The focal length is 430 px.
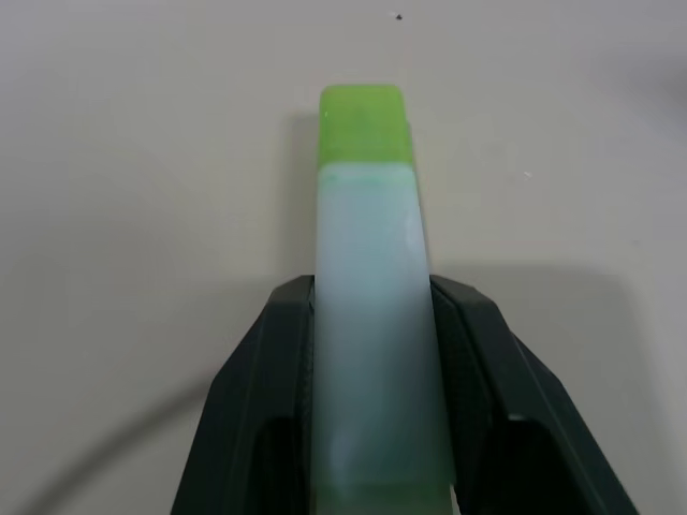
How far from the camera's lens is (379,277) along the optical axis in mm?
90

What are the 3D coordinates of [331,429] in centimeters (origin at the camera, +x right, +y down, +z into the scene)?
(-0.2, 3.0, 7.3)

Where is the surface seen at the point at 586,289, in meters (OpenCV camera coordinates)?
(0.061, 0.008, 0.106)

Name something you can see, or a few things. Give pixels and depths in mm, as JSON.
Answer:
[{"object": "green highlighter", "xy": [371, 311], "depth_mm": 85}]

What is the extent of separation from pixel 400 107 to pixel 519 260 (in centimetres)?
5.2

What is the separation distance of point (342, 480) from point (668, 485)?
72mm

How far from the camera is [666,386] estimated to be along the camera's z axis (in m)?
0.10

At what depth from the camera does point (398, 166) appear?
10.5 centimetres

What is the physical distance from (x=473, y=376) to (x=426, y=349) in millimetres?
15

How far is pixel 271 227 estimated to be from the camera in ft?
0.34

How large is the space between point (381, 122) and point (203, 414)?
0.277 feet

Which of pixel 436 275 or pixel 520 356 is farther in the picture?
pixel 436 275

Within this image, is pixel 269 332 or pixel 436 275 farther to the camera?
pixel 436 275

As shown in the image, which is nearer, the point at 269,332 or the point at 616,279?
the point at 269,332

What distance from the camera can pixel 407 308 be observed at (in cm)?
8.5

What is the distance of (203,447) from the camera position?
5.9 cm

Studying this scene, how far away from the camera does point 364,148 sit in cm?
10.9

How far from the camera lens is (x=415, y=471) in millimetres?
70
